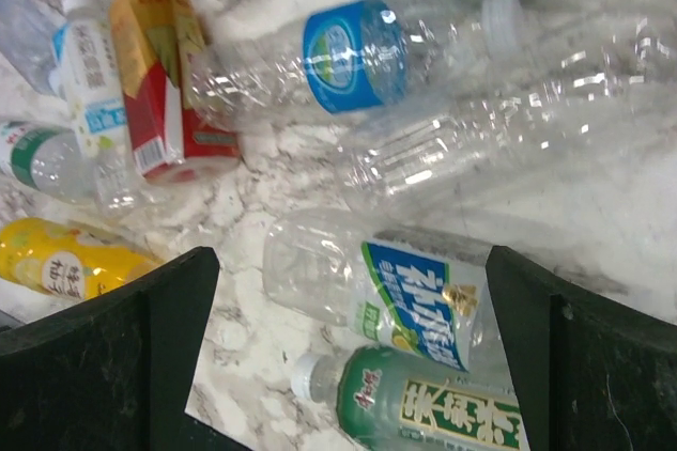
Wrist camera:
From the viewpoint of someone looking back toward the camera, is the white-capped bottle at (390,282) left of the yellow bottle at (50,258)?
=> yes
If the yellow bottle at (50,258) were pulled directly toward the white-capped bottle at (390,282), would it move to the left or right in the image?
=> right
